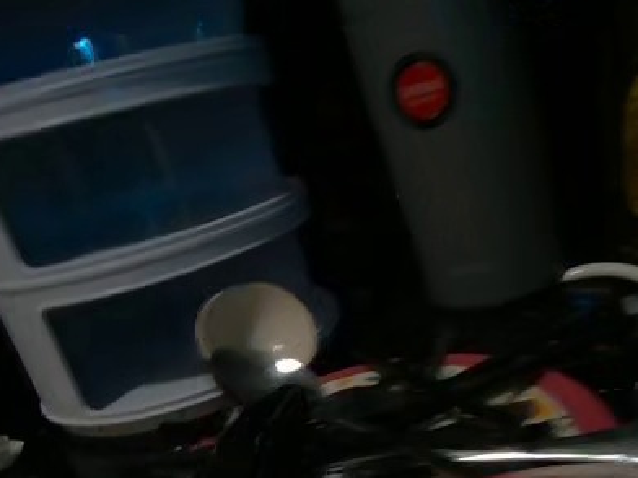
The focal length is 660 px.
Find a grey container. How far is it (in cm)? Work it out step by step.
Position in the image: (467, 165)
Edges: (384, 148), (531, 101)
Span in the image = √((531 - 384)² + (148 - 101)²) = 154 px
Actual span ≈ 10.5 cm
Distance = focal length · actual span / span in the image = 660 · 10.5 / 154 = 45.0 cm
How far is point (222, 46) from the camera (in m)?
0.401
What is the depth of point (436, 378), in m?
0.352
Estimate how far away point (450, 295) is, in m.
0.491
